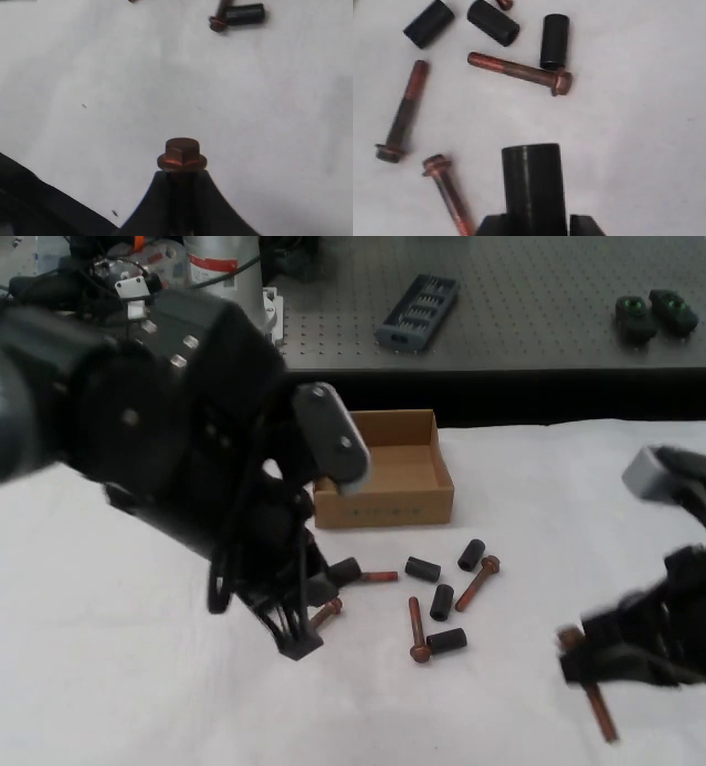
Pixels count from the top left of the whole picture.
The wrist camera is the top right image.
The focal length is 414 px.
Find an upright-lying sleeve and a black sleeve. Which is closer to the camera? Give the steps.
Upright-lying sleeve: pixel (555, 40), depth ≈ 27.5 cm
Black sleeve: pixel (533, 183), depth ≈ 11.6 cm
Compare the depths: 11.6 < 27.5
Closer: black sleeve
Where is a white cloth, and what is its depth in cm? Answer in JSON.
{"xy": [685, 170], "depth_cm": 26.9}
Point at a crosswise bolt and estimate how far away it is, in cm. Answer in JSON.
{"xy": [517, 71], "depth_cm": 28.2}
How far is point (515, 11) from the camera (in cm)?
29.8
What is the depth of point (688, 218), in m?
0.265
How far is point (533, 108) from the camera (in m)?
0.286
